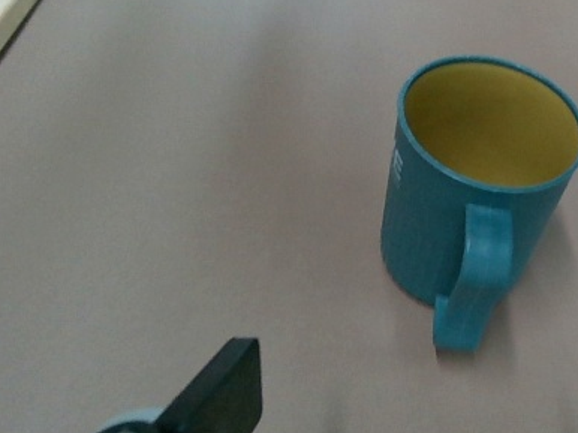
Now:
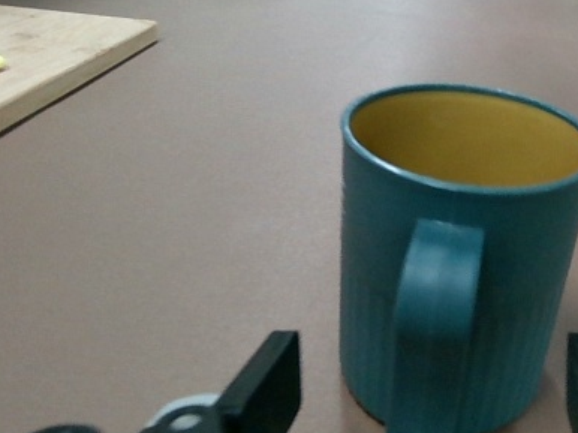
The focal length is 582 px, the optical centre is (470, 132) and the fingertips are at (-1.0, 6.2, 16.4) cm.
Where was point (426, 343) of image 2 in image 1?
[479, 290]
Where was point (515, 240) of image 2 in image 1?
[529, 208]
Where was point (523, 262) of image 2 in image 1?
[533, 222]
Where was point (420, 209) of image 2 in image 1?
[469, 197]
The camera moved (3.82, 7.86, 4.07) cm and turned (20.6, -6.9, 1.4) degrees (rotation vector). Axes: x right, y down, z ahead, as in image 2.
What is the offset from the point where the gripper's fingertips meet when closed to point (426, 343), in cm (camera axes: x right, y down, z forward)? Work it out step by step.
Match in image 1: (479, 290)
Lens distortion: small
Corrected for the turn = (479, 290) rotated by (-20.6, 6.9, -1.4) degrees = (567, 554)
Disparity in y = 554 − 343 = 211 px
Pixels from centre = 554 − 132 = 422 px
Depth = (focal length × move down − pixels from centre × move ahead) ÷ disparity = (582 × 7.86 − 422 × 4.07) ÷ 211 = (4574.52 − 1717.54) ÷ 211 = 2856.98 ÷ 211 = 13.5 cm
Right of the camera = (x − centre x) × depth ÷ focal length = (426 − 470) × 13.5 ÷ 582 = -1.0 cm
Down from the camera = (y − centre y) × depth ÷ focal length = (343 − 132) × 13.5 ÷ 582 = 4.9 cm
Offset = (right, down, depth) − fingertips = (-1.0, 4.9, 13.5) − (-1.0, 6.2, 16.4) = (0.0, -1.3, -2.9) cm
Is that point where the fingertips would close? maybe
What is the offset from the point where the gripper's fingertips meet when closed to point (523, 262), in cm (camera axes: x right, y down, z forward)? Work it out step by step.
Match in image 1: (533, 222)
Lens distortion: small
Corrected for the turn = (533, 222) rotated by (-20.6, 6.9, -1.4) degrees = (625, 462)
Disparity in y = 462 − 262 = 200 px
Pixels from centre = 462 − 132 = 330 px
Depth = (focal length × move down − pixels from centre × move ahead) ÷ disparity = (582 × 7.86 − 330 × 4.07) ÷ 200 = (4574.52 − 1343.1) ÷ 200 = 3231.42 ÷ 200 = 16.2 cm
Right of the camera = (x − centre x) × depth ÷ focal length = (523 − 470) × 16.2 ÷ 582 = 1.5 cm
Down from the camera = (y − centre y) × depth ÷ focal length = (262 − 132) × 16.2 ÷ 582 = 3.6 cm
Offset = (right, down, depth) − fingertips = (1.5, 3.6, 16.2) − (-1.0, 6.2, 16.4) = (2.5, -2.6, -0.2) cm
Is that point where the fingertips would close? no
